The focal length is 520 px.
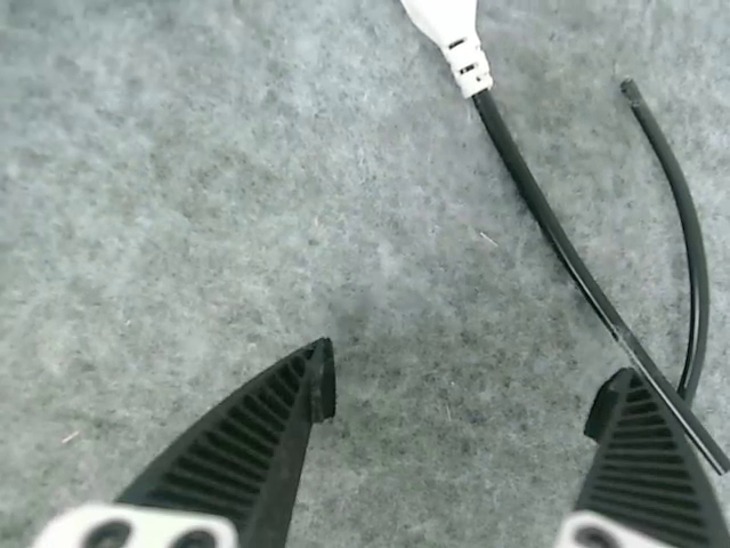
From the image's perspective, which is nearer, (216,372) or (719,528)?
(719,528)

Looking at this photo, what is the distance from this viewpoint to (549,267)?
0.512 ft

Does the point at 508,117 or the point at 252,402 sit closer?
the point at 252,402

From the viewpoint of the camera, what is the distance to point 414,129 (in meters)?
0.147

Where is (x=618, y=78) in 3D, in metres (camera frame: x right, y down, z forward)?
(0.081, -0.059, 0.162)

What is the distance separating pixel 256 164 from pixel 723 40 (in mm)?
159

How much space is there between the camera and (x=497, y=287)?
15.2 cm

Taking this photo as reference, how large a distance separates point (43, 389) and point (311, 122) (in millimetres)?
95

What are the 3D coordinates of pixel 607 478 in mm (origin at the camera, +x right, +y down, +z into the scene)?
(42, 36, 88)

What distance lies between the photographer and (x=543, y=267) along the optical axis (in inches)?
6.13

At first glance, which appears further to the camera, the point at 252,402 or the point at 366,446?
the point at 366,446

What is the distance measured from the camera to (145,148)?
0.132 metres

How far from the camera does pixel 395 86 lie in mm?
146

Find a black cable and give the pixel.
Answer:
(548,228)

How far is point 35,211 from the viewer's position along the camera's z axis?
0.126 meters

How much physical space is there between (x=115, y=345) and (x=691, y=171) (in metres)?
0.179

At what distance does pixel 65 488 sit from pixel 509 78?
16.2cm

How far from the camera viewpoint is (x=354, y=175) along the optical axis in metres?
0.143
